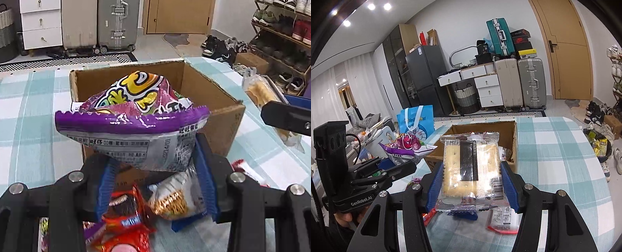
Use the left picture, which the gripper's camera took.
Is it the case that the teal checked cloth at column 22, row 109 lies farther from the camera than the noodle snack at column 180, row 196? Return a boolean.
True

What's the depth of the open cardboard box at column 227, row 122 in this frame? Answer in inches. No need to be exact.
10in

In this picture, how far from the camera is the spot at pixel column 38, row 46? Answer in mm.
1521mm

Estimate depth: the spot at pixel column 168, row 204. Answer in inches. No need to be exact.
7in

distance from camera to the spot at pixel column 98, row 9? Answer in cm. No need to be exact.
152cm

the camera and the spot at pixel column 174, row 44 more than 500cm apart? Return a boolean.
False

